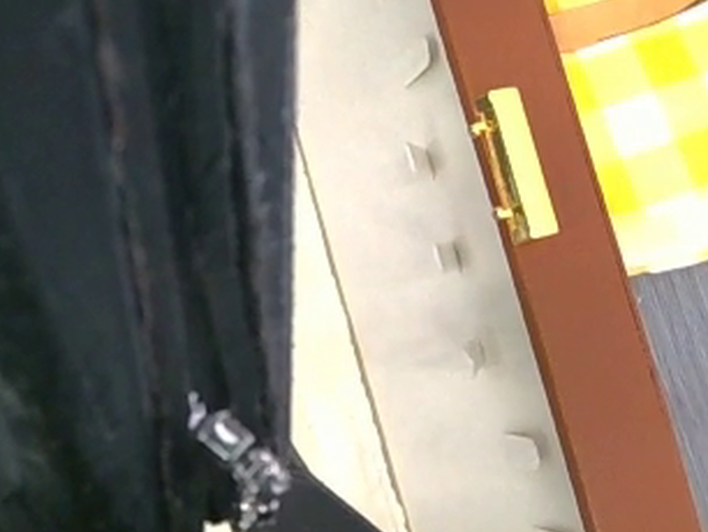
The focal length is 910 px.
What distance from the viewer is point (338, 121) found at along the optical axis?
28.4 centimetres

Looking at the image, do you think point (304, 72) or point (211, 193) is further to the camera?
point (304, 72)

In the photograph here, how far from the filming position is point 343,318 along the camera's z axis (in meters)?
0.305

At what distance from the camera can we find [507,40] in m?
0.206

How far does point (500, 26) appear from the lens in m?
0.206

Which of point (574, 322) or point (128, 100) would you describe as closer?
point (128, 100)

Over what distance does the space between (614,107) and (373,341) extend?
0.216 metres

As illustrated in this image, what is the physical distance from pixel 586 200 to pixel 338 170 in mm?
103

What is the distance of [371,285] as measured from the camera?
11.22 inches

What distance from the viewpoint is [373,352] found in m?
0.294

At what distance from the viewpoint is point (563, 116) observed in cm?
20.5

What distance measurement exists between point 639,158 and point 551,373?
275 millimetres

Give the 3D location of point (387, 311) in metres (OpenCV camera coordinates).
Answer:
(0.009, 0.014, 0.279)

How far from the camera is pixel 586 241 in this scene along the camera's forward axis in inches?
7.94

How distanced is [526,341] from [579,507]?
0.128ft

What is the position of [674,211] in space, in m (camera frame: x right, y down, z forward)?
(0.147, -0.025, 0.444)

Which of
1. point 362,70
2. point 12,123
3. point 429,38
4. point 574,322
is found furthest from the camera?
point 362,70

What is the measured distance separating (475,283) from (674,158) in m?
0.254

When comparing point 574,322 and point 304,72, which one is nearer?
point 574,322

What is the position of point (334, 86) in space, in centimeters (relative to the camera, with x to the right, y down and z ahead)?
(-0.7, -5.5, 28.4)

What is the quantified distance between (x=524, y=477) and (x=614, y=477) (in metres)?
0.039

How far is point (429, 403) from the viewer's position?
26.9 centimetres

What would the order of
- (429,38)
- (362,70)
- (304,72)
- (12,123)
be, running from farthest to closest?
(304,72)
(362,70)
(429,38)
(12,123)
